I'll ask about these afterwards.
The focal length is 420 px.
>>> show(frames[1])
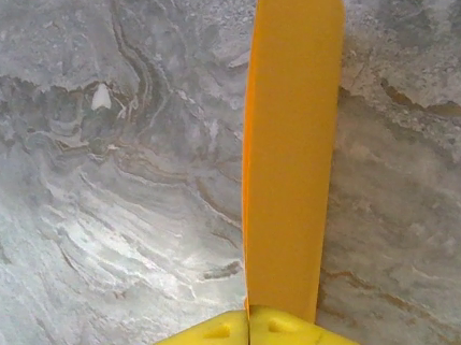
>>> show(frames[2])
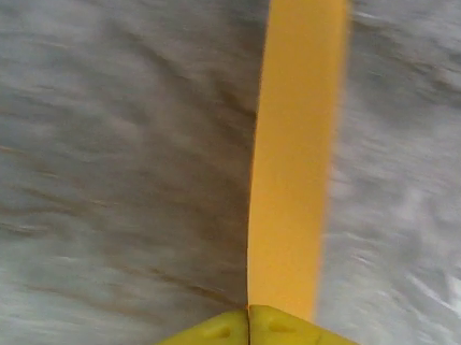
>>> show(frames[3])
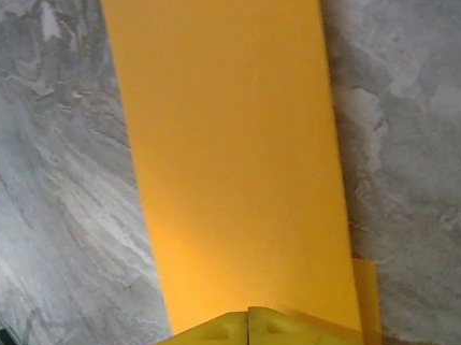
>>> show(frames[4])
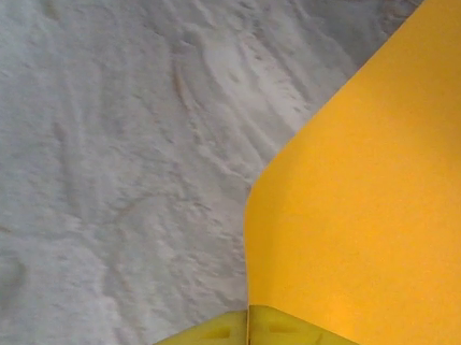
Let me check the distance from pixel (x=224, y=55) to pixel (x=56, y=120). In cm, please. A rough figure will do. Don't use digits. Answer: eight centimetres
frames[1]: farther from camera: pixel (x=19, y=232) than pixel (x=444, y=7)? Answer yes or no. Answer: yes
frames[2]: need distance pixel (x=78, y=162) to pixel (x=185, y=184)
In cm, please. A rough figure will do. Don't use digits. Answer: four centimetres
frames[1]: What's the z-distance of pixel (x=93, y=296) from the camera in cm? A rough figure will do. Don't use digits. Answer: twenty-seven centimetres
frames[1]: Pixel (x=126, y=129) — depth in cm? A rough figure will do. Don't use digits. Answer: twenty-six centimetres
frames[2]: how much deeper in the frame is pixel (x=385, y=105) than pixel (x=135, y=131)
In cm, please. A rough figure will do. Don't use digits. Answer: four centimetres
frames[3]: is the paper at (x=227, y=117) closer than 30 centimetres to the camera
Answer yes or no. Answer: yes
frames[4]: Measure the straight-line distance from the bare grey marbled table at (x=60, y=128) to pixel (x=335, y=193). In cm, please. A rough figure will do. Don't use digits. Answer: twelve centimetres
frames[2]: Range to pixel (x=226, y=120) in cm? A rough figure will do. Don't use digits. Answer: sixteen centimetres
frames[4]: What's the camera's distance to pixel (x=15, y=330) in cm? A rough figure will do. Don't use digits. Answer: sixteen centimetres
